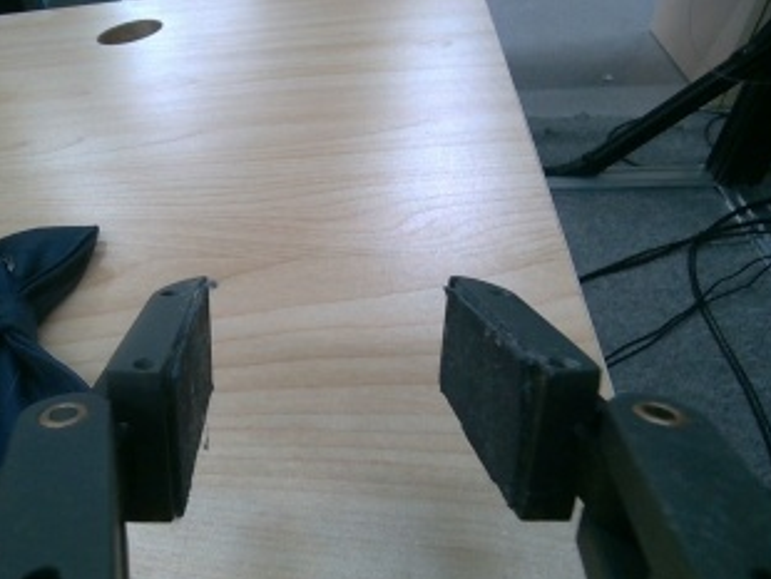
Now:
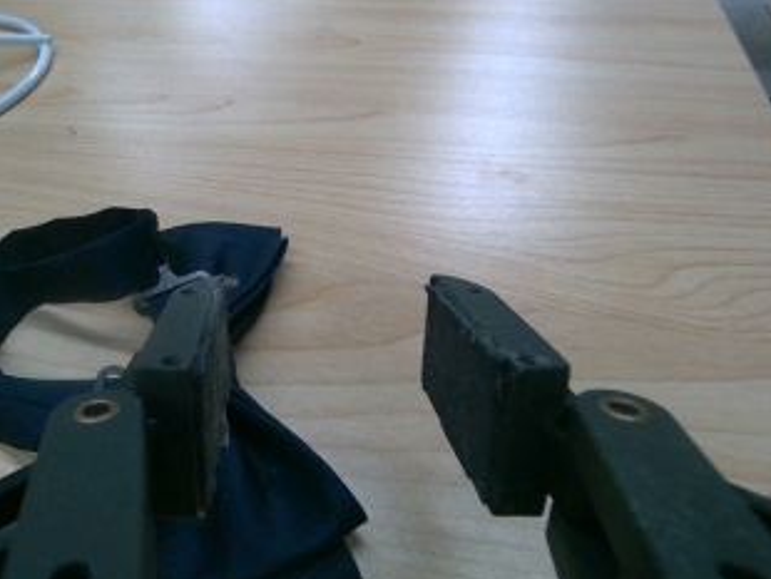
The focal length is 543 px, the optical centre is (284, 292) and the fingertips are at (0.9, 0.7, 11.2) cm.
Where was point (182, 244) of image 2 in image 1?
[6, 244]
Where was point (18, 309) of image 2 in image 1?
out of view
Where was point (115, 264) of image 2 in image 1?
out of view
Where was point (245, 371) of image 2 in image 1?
[48, 334]
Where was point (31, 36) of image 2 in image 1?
out of view
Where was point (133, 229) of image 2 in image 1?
out of view
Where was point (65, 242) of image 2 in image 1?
out of view
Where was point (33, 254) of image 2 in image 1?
out of view
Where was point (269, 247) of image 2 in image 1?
[76, 239]
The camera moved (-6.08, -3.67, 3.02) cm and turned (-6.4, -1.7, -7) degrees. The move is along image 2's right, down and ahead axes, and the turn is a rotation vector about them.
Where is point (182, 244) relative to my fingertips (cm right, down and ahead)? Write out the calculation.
In image 1: (6, 244)
Lens distortion: small
Corrected for the turn = (6, 244) rotated by (6.4, 1.7, 7) degrees = (32, 150)
Disparity in x = 32 - 182 = -150 px
Pixels from centre = 32 - 284 = -252 px
Depth = (focal length * move right - pixels from centre * move ahead) / disparity = (543 * (-6.08) - (-252) * 3.02) / (-150) = (-3301.44 - (-761.04)) / (-150) = -2540.4 / (-150) = 16.9 cm
Right of the camera = (x - centre x) * depth / focal length = (182 - 284) * 16.9 / 543 = -3.2 cm
Down from the camera = (y - centre y) * depth / focal length = (244 - 292) * 16.9 / 543 = -1.5 cm
From the fingertips = (right, down, depth) - fingertips = (-3.2, -1.5, 16.9) - (0.9, 0.7, 11.2) = (-4.1, -2.2, 5.7) cm
Between the fingers? no
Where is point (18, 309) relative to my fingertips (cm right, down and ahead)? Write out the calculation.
In image 1: out of view, so can't triangulate
Estimated depth ~ 16.2 cm
Right of the camera = (x - centre x) * depth / focal length = (18 - 284) * 16.2 / 543 = -7.9 cm
Down from the camera = (y - centre y) * depth / focal length = (309 - 292) * 16.2 / 543 = 0.5 cm
From the fingertips = (right, down, depth) - fingertips = (-7.9, 0.5, 16.2) - (0.9, 0.7, 11.2) = (-8.8, -0.2, 5.0) cm
Between the fingers? no
